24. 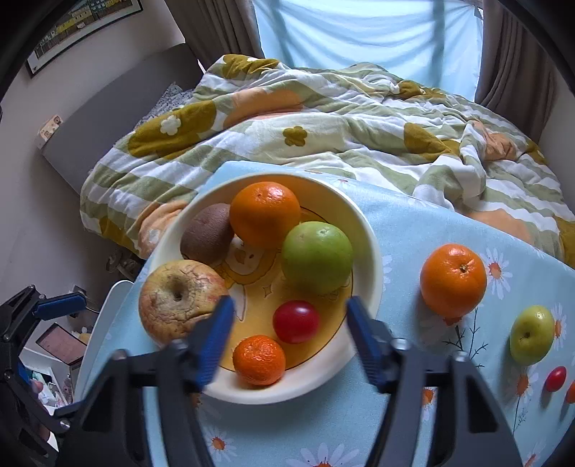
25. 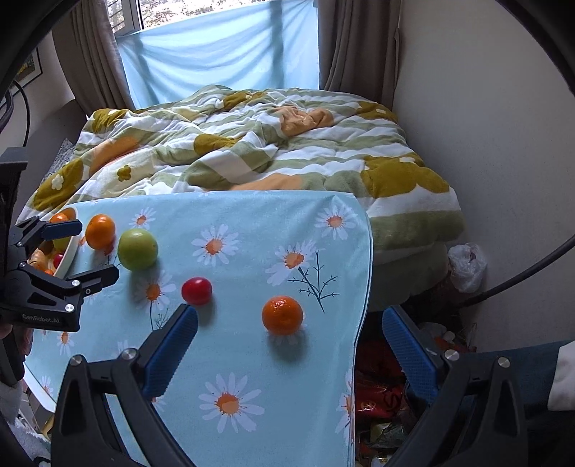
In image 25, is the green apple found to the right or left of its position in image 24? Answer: left
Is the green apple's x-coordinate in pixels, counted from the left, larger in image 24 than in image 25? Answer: yes
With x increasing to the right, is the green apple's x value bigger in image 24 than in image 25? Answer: yes
